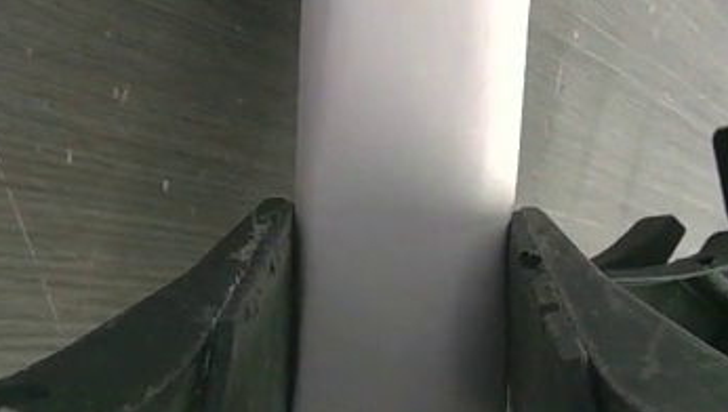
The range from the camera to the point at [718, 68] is 24.0 in.
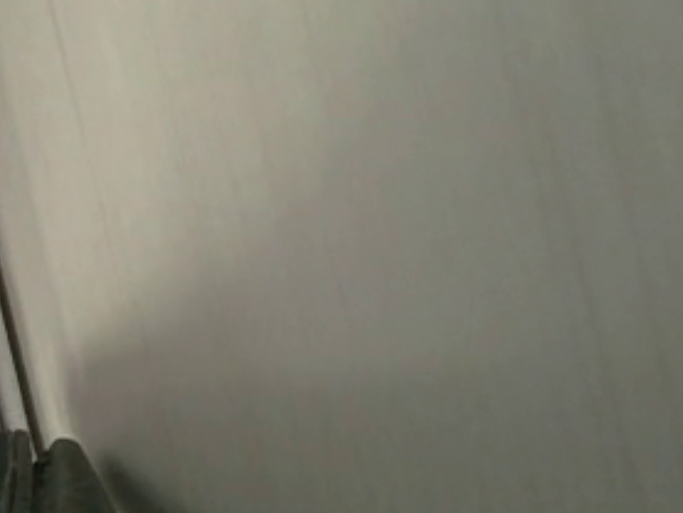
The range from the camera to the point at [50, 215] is 5.3 in.
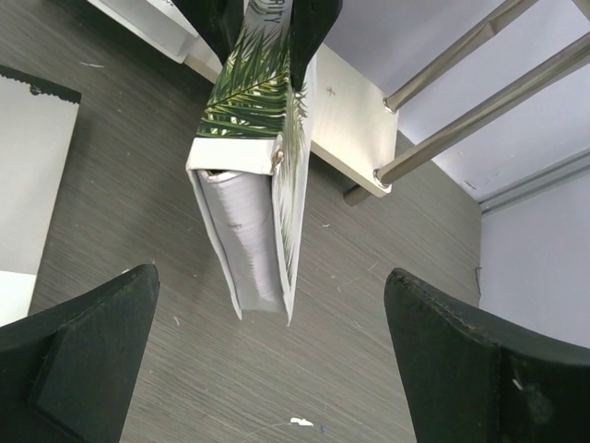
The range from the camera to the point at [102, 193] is 15.1 in.
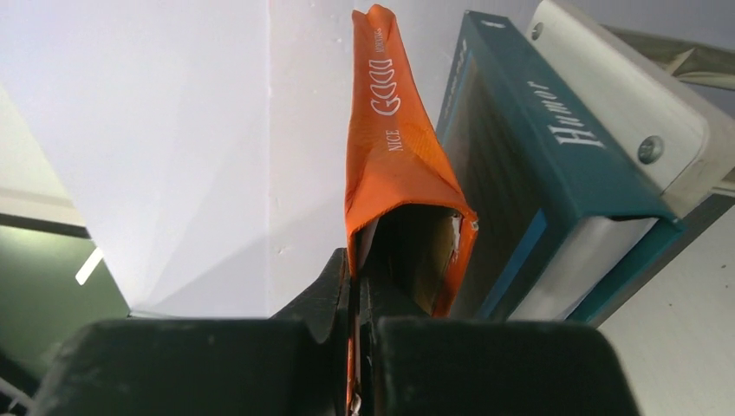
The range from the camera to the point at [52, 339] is 63.7 in.
